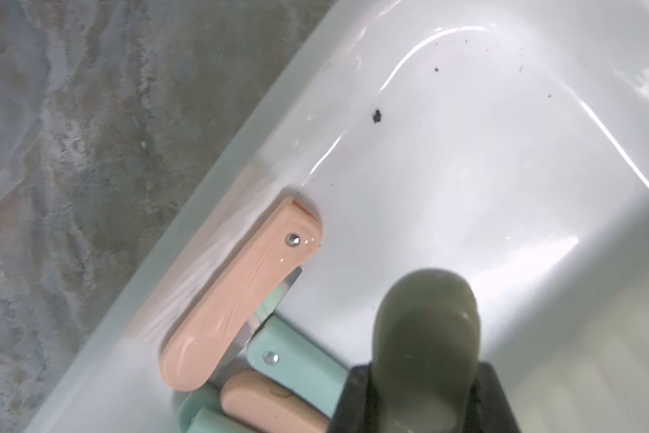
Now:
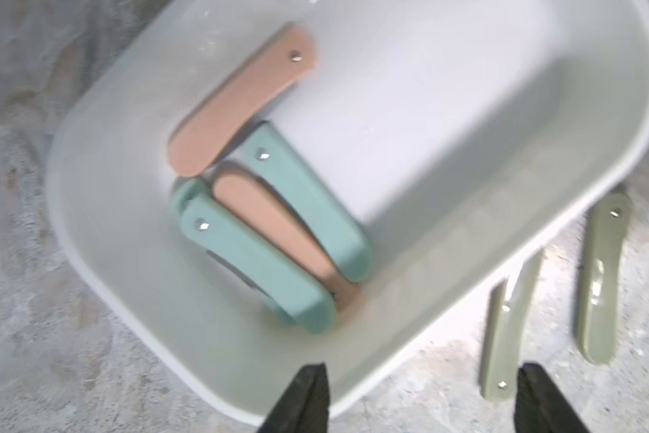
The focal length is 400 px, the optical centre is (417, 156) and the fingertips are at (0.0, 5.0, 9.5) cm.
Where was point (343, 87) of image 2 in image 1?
[364, 263]
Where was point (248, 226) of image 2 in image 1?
out of view
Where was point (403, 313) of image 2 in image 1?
out of view
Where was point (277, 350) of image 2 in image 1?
out of view
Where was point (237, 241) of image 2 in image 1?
out of view
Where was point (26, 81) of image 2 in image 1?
out of view
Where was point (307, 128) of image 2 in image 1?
[324, 307]
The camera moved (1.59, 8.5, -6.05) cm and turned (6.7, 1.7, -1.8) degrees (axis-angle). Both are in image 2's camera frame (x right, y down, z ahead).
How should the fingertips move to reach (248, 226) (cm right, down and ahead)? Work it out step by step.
Match in image 1: out of view, so can't triangulate
Depth ≈ 22.2 cm
Right of the camera ≈ -9.4 cm
Down from the camera ≈ 3.6 cm
From the fingertips = (right, down, depth) - fingertips = (-9.4, 3.6, 22.2) - (0.0, 5.0, 9.5) = (-9.4, -1.4, 12.7) cm
Between the fingers? no
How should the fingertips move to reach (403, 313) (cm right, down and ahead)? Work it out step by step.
Match in image 1: out of view, so can't triangulate
Depth ≈ 20.0 cm
Right of the camera ≈ -0.7 cm
Down from the camera ≈ 7.4 cm
From the fingertips = (right, down, depth) - fingertips = (-0.7, 7.4, 20.0) - (0.0, 5.0, 9.5) = (-0.7, 2.4, 10.5) cm
Between the fingers? no
